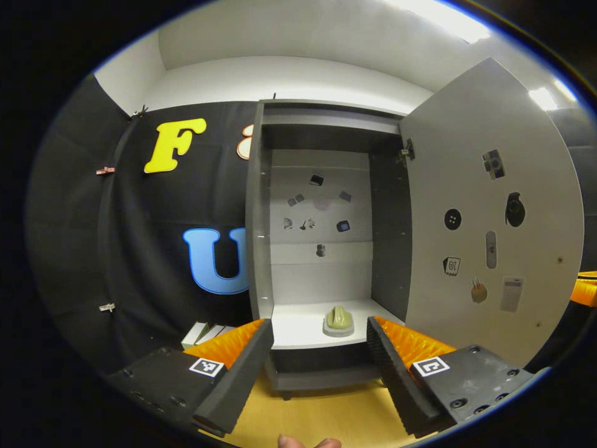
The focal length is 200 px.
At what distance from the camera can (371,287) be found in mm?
671

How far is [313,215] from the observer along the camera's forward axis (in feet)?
2.246

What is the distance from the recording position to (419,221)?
1.271 ft

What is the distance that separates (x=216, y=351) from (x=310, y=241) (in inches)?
23.37

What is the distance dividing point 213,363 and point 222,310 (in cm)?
79.3

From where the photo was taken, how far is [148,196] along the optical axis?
2.299ft

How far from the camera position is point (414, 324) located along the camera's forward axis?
0.347m

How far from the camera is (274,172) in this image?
0.682 m

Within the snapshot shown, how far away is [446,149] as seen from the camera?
279 mm

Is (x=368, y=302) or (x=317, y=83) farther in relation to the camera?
(x=317, y=83)

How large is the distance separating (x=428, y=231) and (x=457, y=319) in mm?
218

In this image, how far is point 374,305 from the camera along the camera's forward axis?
586 millimetres

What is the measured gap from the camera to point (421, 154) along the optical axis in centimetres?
36.4

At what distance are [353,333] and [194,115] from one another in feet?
3.889

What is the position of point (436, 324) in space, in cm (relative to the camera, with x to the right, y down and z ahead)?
(26.8, 23.0, 27.8)

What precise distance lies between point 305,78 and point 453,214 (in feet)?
3.913

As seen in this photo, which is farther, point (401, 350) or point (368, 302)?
point (368, 302)

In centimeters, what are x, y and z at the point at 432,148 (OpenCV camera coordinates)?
(27.7, -18.5, 32.2)

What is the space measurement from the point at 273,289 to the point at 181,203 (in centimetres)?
54.8

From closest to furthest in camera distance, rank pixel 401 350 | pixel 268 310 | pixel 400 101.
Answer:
pixel 401 350 < pixel 268 310 < pixel 400 101

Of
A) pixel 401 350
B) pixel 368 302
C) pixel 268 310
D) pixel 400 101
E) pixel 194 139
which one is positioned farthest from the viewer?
pixel 400 101

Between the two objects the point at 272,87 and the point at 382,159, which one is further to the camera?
the point at 272,87

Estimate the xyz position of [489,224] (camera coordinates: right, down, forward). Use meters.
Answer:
(0.283, 0.000, 0.195)
